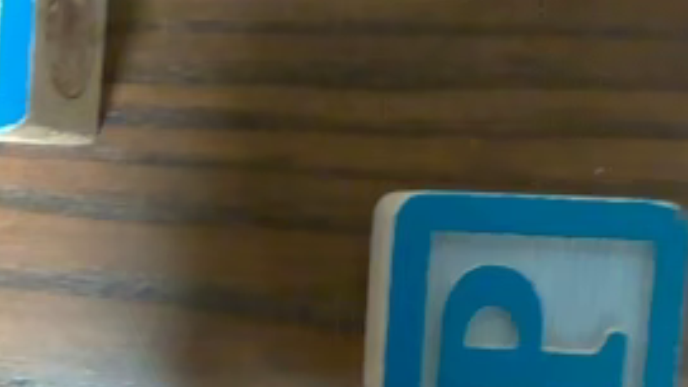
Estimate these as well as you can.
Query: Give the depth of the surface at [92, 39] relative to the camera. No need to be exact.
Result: 11 centimeters
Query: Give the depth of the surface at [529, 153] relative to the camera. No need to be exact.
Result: 12 centimeters
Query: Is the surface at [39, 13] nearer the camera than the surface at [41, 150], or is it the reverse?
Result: the surface at [39, 13]
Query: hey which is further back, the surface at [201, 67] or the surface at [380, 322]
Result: the surface at [201, 67]
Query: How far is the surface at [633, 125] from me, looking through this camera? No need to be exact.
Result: 12 centimeters
